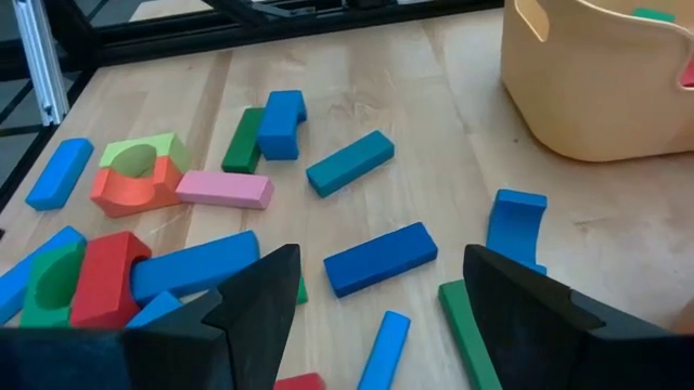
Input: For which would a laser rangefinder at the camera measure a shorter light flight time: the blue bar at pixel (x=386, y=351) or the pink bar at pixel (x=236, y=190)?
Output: The blue bar.
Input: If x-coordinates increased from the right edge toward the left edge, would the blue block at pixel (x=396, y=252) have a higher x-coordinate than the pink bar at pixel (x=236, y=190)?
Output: No.
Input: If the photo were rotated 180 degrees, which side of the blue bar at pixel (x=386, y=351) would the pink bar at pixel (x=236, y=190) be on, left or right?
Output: Right.
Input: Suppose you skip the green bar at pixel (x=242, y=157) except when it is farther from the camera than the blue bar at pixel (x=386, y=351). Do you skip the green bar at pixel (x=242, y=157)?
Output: No.
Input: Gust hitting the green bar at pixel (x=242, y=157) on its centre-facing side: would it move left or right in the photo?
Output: Left.
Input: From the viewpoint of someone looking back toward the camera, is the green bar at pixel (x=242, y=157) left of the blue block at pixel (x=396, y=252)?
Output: No.
